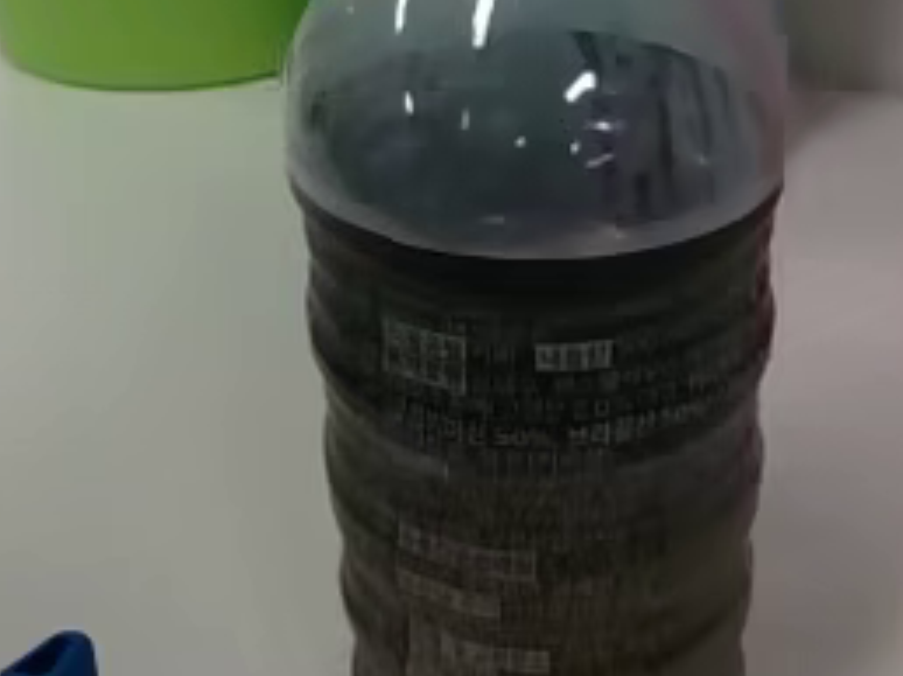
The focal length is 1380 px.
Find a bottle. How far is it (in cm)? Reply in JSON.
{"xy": [537, 169], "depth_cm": 16.5}
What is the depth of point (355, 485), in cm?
19.9
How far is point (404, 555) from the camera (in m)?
0.20
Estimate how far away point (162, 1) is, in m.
0.47
